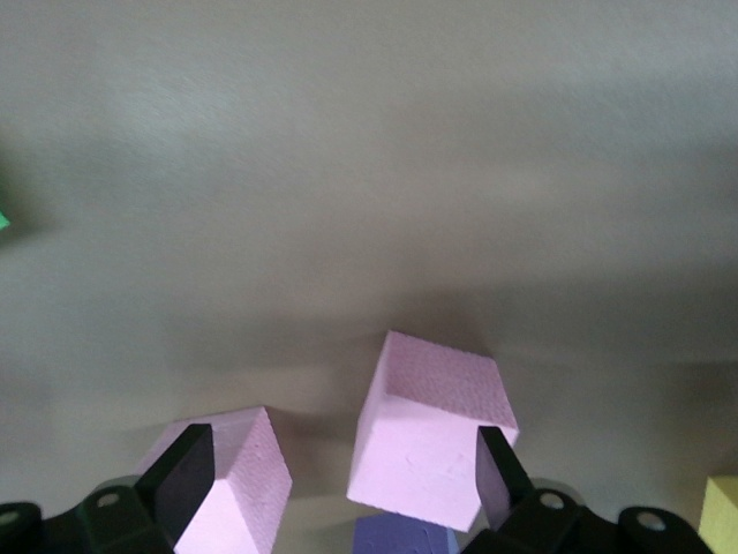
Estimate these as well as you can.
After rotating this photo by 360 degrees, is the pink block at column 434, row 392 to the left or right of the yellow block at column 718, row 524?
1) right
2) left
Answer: 2
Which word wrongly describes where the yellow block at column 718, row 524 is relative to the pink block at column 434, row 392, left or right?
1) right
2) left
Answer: 2
